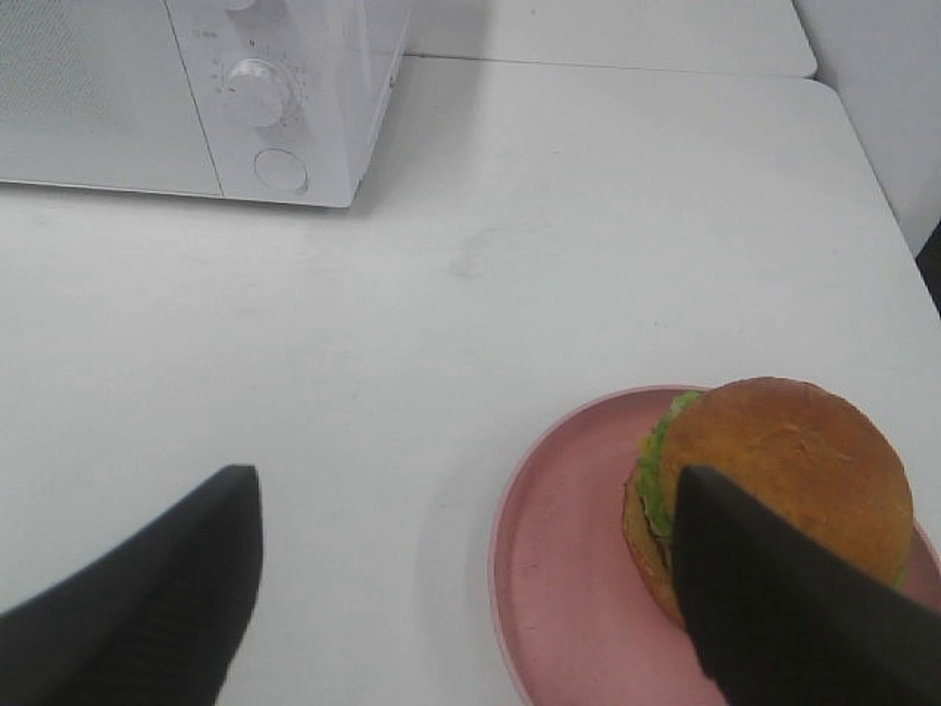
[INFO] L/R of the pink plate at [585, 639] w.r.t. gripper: right
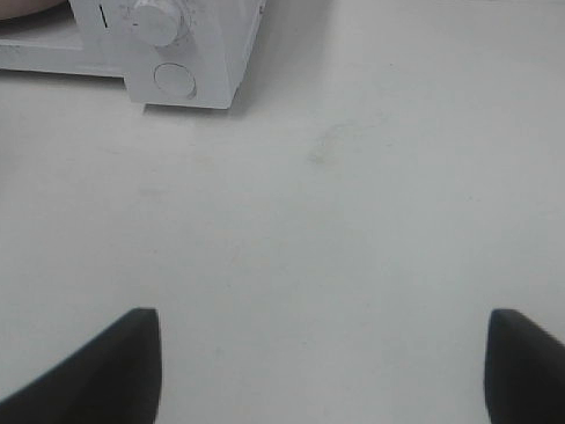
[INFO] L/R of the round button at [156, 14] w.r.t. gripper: left
